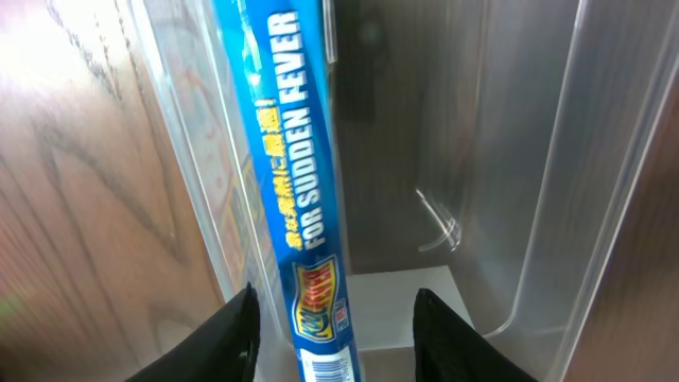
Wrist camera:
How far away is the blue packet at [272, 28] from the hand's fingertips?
7.4 cm
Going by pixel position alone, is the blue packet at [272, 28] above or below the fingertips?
above
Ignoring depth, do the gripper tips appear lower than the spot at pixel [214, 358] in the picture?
no
